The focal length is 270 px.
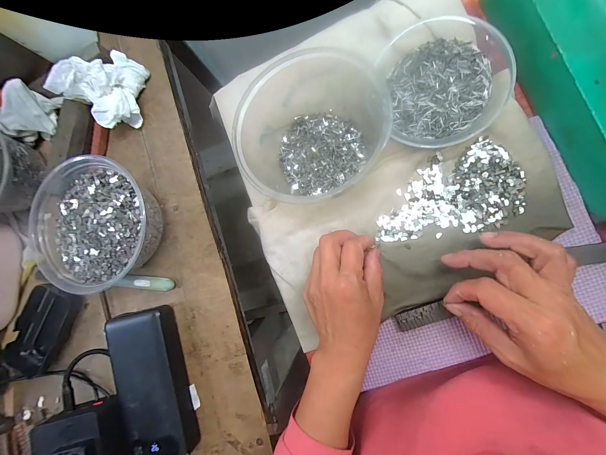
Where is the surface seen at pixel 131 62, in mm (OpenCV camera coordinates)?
(-199, -192, 309)

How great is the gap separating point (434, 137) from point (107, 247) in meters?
0.334

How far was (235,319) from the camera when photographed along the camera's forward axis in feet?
0.959

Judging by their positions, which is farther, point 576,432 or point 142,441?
point 142,441

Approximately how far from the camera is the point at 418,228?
280 mm

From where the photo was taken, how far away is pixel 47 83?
10.37 inches

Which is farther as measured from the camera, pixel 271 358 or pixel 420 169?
pixel 271 358

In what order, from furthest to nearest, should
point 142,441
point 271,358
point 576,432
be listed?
point 271,358 > point 142,441 > point 576,432

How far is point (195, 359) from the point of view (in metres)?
0.298

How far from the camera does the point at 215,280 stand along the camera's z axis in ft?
0.977

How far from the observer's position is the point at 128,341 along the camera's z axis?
29.0cm

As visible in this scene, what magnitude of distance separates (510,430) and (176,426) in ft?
0.999

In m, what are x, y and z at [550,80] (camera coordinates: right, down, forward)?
(0.227, -0.135, 0.243)

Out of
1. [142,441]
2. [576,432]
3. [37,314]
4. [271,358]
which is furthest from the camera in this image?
[271,358]

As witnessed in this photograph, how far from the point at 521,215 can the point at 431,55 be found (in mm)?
179

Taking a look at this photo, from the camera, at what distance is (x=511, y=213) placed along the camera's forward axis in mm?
258

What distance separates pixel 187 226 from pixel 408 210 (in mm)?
249

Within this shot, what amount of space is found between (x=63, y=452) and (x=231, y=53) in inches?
24.11

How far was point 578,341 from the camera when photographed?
183 millimetres

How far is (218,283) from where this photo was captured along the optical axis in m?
0.296

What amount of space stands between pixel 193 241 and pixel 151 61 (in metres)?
0.233

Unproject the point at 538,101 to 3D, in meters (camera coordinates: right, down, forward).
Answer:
(0.236, -0.126, 0.266)

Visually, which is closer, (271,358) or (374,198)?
(374,198)
